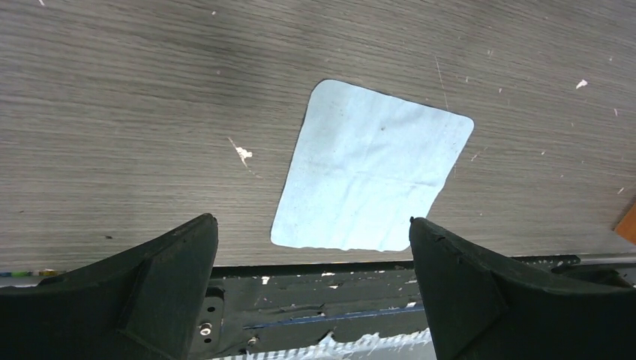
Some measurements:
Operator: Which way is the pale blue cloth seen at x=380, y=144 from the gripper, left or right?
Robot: Right.
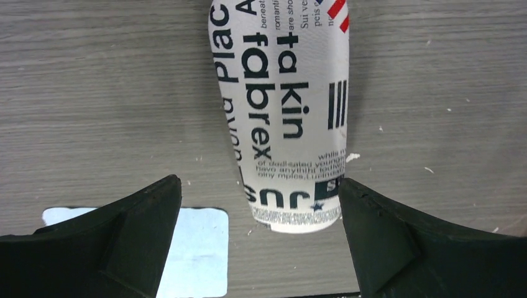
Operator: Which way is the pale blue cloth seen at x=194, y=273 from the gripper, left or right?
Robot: Left.
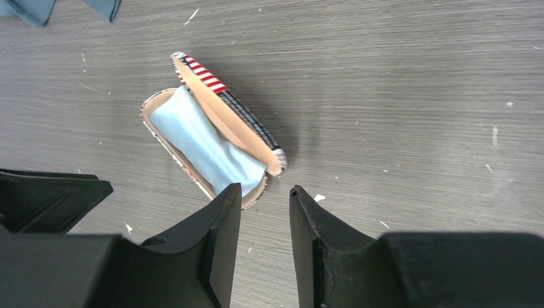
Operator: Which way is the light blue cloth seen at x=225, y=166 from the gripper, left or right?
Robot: Left.
